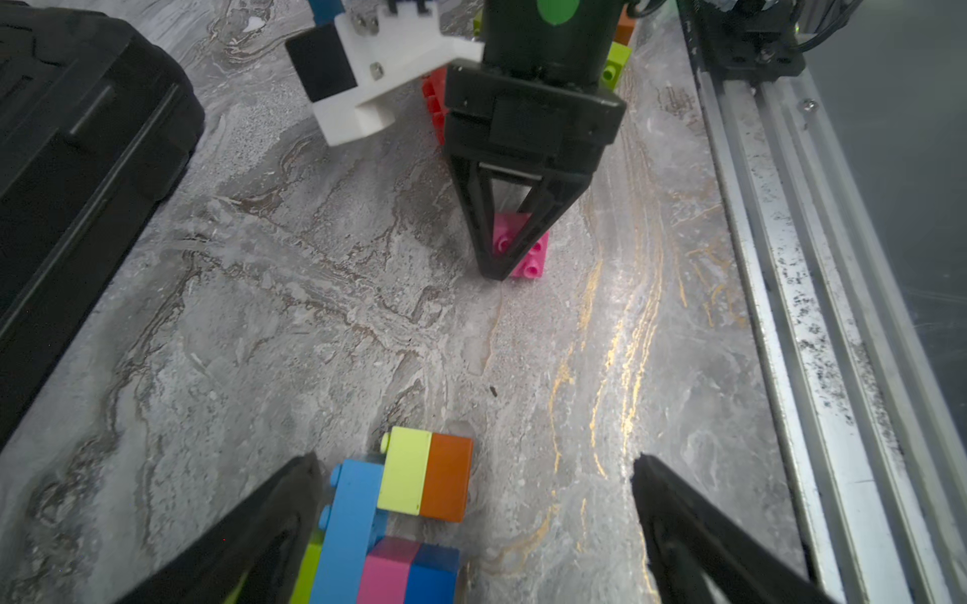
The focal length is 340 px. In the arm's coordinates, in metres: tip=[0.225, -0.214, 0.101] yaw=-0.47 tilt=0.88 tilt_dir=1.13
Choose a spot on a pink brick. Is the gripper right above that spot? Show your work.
Pink brick: at (391, 556)
Spot straight below the gripper: (482, 460)
Offset right in the picture ≈ -0.039 m
Offset up in the picture ≈ -0.033 m
Picture right, in the arm's axes = (cos(yaw), sin(yaw)) = (cos(-0.47), sin(-0.47)) = (0.892, -0.453)
Picture up, in the arm's axes = (-sin(yaw), cos(yaw)) = (0.453, 0.892)
Move = offset right · picture right + offset up · picture up = -0.039 · (0.892, -0.453) + (-0.033) · (0.453, 0.892) = (-0.050, -0.012) m
Goal = tip + move = (0.225, -0.214) + (-0.050, -0.012) = (0.175, -0.226) m
Distance to move = √((-0.050)² + (-0.012)²) = 0.051 m
Lined up (within 0.02 m)? 0.051 ≥ 0.02, so no
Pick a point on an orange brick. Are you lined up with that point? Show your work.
Orange brick: at (451, 449)
Spot straight below the gripper: (482, 460)
Offset right in the picture ≈ -0.013 m
Offset up in the picture ≈ 0.006 m
Picture right, in the arm's axes = (cos(yaw), sin(yaw)) = (cos(-0.47), sin(-0.47)) = (0.892, -0.453)
Picture up, in the arm's axes = (-sin(yaw), cos(yaw)) = (0.453, 0.892)
Move = offset right · picture right + offset up · picture up = -0.013 · (0.892, -0.453) + 0.006 · (0.453, 0.892) = (-0.009, 0.011) m
Goal = tip + move = (0.225, -0.214) + (-0.009, 0.011) = (0.216, -0.203) m
Distance to move = √((-0.009)² + 0.011²) = 0.014 m
Lined up (within 0.02 m)? 0.014 < 0.02, so yes
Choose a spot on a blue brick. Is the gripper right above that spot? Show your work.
Blue brick: at (431, 584)
Spot straight below the gripper: (482, 460)
Offset right in the picture ≈ -0.020 m
Offset up in the picture ≈ -0.042 m
Picture right, in the arm's axes = (cos(yaw), sin(yaw)) = (cos(-0.47), sin(-0.47)) = (0.892, -0.453)
Picture up, in the arm's axes = (-sin(yaw), cos(yaw)) = (0.453, 0.892)
Move = offset right · picture right + offset up · picture up = -0.020 · (0.892, -0.453) + (-0.042) · (0.453, 0.892) = (-0.037, -0.028) m
Goal = tip + move = (0.225, -0.214) + (-0.037, -0.028) = (0.188, -0.242) m
Distance to move = √((-0.037)² + (-0.028)²) = 0.046 m
Lined up (within 0.02 m)? 0.046 ≥ 0.02, so no
